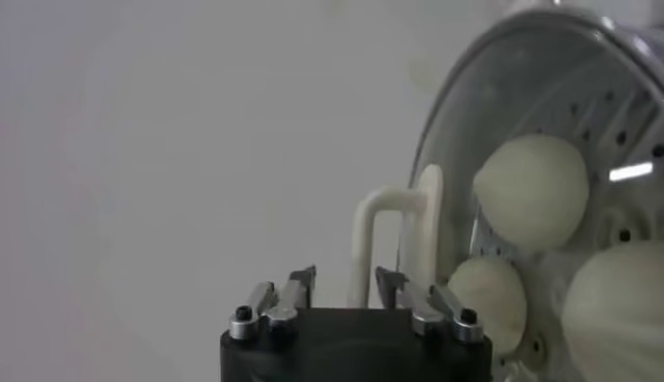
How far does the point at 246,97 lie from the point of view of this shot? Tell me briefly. Looking through the camera, the point at 246,97 is about 577 mm away.
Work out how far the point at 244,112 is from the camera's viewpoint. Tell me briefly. From the viewpoint of this photo, the point at 244,112 is 571 mm away.
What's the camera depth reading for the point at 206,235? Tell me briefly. The point at 206,235 lies at roughly 527 mm from the camera.
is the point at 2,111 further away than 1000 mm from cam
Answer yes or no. no
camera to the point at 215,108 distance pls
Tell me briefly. Looking through the camera, the point at 215,108 is about 569 mm away.
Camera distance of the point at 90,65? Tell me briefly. The point at 90,65 is at a depth of 566 mm.
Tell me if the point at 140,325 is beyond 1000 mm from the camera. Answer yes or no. no
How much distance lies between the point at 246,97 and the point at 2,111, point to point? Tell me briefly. Straight-line distance, the point at 246,97 to the point at 2,111: 385 mm.
